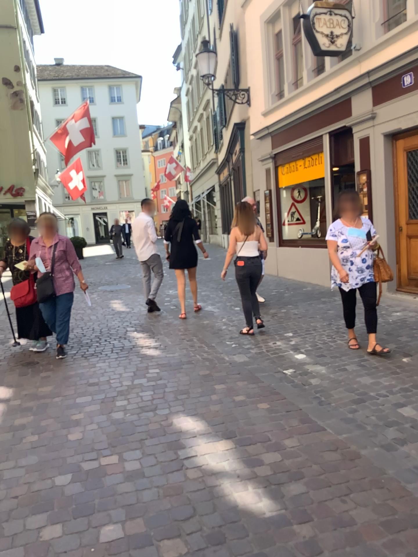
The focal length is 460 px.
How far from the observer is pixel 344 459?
8.46 feet

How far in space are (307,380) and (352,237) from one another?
4.73ft

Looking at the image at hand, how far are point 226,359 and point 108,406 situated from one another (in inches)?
56.4

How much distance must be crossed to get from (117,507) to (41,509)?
380mm

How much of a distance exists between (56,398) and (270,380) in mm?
1740

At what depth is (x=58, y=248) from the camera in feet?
16.1

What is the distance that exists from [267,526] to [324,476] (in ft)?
1.69

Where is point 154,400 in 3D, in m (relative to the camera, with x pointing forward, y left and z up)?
(3.52, 0.42, -0.94)

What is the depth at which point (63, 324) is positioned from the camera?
488 centimetres

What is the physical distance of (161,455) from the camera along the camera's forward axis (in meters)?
2.69

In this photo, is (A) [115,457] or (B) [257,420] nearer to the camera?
(A) [115,457]

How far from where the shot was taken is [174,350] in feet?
15.9

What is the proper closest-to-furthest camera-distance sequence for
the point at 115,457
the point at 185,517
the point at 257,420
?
the point at 185,517
the point at 115,457
the point at 257,420

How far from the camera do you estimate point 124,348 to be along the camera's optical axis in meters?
4.99

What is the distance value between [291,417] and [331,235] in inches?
77.2

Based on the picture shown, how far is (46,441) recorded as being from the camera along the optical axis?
295 centimetres

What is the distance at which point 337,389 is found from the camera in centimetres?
359

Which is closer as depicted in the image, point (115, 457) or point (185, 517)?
point (185, 517)

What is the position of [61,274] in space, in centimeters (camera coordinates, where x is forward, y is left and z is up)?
(487, 157, 3)

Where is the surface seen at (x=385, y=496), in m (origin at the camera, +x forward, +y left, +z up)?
(2.22, -0.84, -1.05)

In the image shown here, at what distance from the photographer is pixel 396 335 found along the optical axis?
4625 millimetres

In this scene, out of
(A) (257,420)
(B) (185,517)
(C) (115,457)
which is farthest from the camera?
(A) (257,420)
